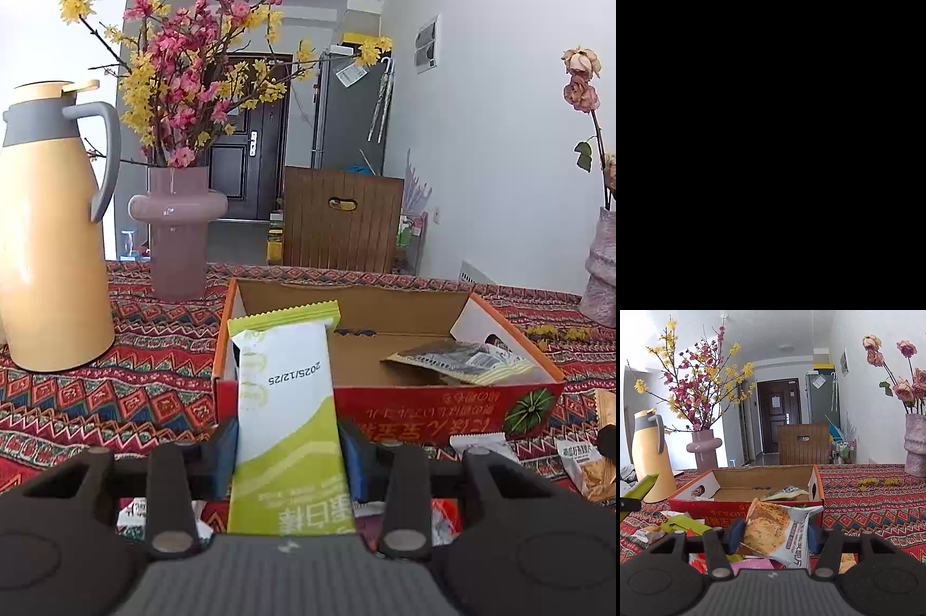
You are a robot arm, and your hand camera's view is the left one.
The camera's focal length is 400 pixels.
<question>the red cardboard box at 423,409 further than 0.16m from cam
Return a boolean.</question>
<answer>true</answer>
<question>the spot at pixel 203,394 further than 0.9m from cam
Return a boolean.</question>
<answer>false</answer>
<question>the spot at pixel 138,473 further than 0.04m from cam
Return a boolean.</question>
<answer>true</answer>
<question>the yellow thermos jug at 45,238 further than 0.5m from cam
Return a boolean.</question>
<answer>false</answer>
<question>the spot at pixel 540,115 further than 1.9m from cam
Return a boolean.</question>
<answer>false</answer>
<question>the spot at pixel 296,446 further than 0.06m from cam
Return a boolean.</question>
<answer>true</answer>
